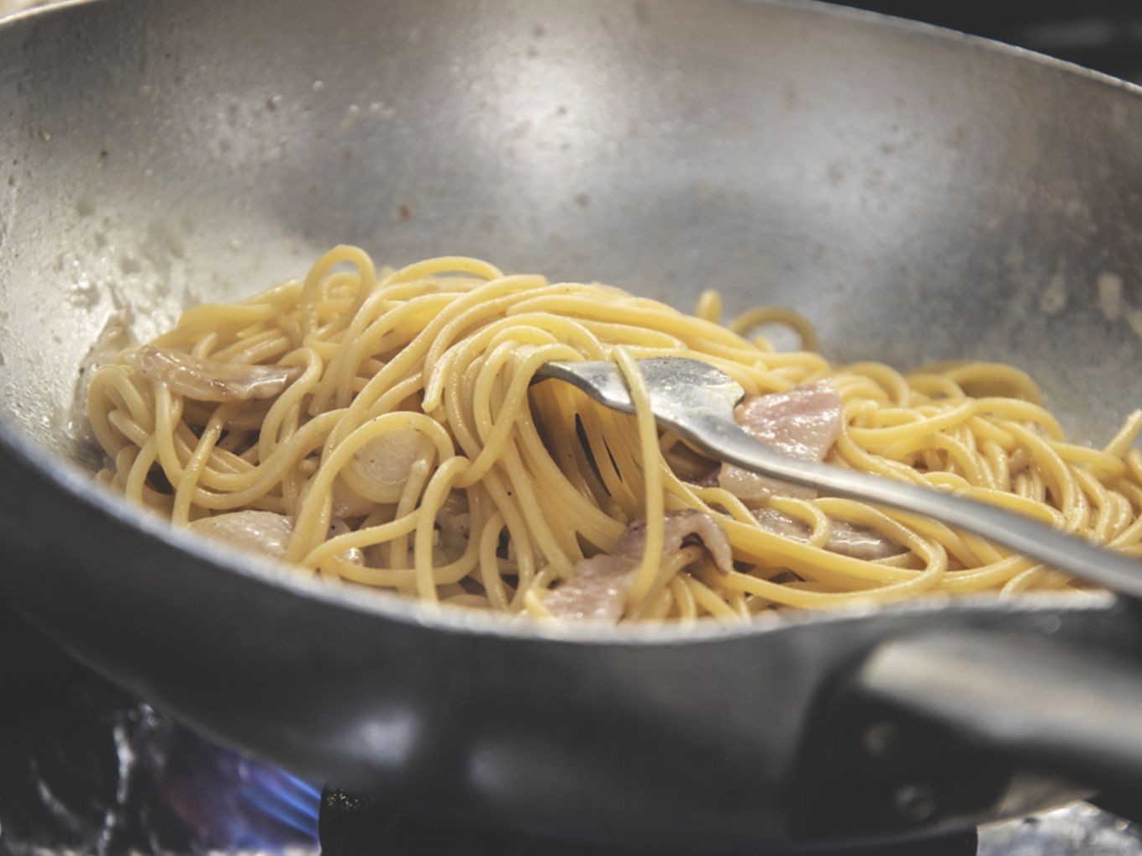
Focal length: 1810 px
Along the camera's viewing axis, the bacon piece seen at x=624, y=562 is 0.28 meters out.
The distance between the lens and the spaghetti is 0.30 meters.
